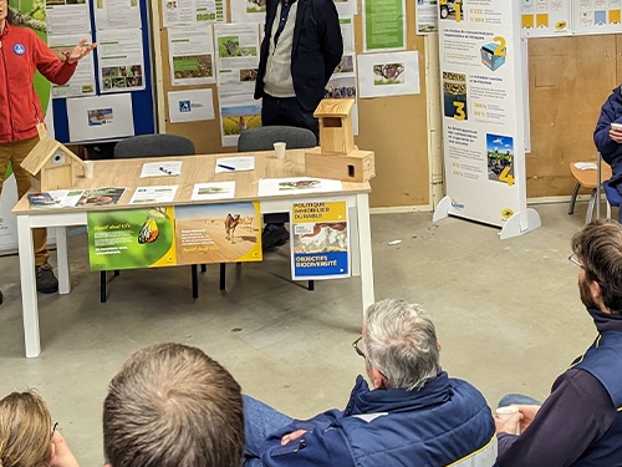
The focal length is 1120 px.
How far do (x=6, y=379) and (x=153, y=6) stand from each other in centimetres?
323

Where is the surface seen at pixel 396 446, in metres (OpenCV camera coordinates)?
(0.20, 0.51, 2.67)

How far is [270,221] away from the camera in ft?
23.0

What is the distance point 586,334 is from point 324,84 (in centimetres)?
259

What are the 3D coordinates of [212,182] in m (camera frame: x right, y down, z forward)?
(-0.52, -0.27, 5.92)

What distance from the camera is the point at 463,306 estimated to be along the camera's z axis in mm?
6177

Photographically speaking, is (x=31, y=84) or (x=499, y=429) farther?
(x=31, y=84)

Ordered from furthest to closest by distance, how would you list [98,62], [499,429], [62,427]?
[98,62]
[62,427]
[499,429]

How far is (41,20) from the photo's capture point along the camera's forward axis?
7195 mm

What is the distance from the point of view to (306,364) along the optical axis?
5.50 metres

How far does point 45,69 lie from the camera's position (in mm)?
6659

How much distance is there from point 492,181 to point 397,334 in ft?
16.0

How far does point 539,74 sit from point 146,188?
332cm

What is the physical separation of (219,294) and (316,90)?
5.24ft

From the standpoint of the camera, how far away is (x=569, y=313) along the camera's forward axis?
19.7ft

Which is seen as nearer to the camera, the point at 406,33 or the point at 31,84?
the point at 31,84

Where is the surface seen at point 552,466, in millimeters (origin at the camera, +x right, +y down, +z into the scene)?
(649, 624, 3010)

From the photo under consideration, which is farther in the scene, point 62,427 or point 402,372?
point 62,427

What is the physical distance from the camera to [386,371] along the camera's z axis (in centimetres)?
286

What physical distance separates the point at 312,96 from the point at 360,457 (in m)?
4.87

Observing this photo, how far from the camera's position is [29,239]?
556 cm

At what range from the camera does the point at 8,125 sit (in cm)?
641

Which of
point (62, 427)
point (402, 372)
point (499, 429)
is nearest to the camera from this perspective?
point (402, 372)
